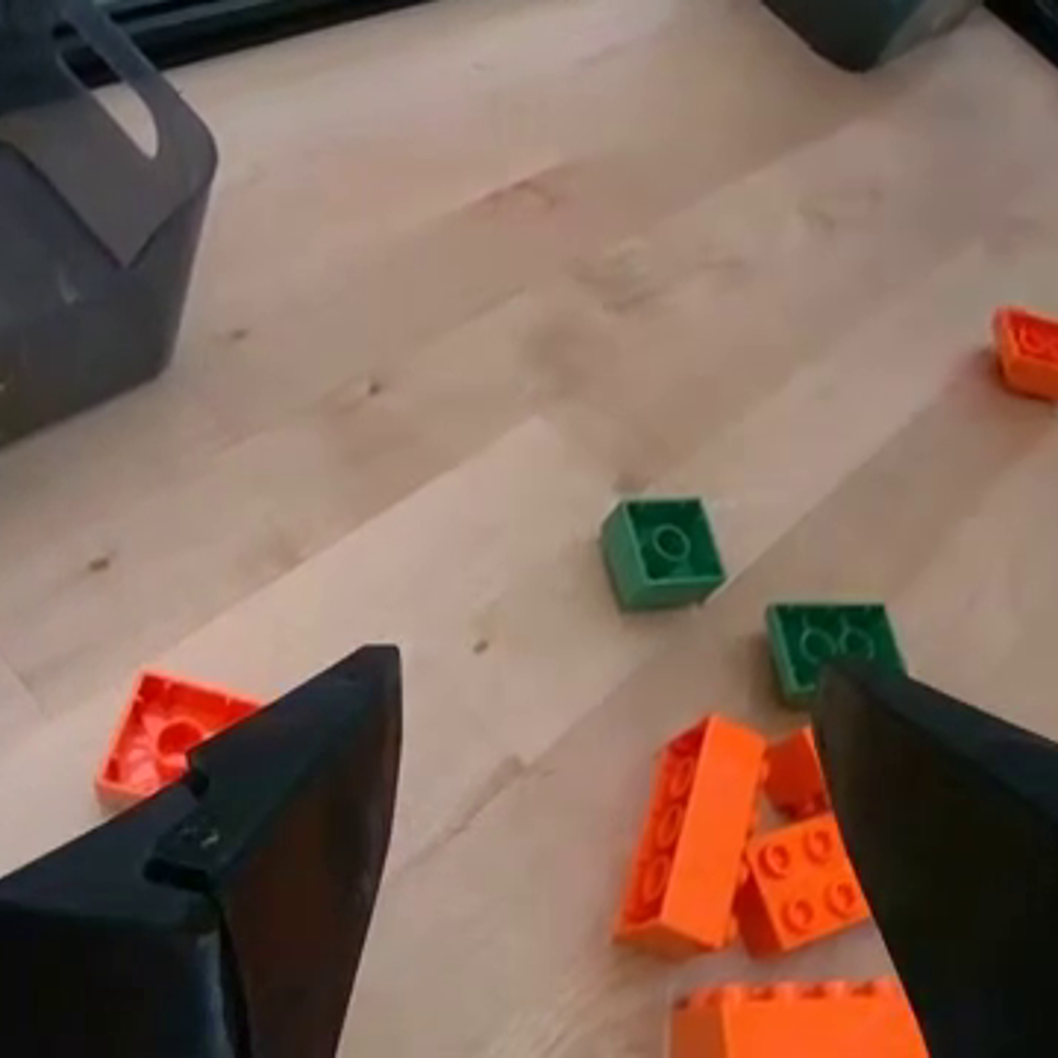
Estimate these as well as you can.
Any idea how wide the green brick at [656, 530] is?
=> 3.9 cm.
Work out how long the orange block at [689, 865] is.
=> 6.9 cm.
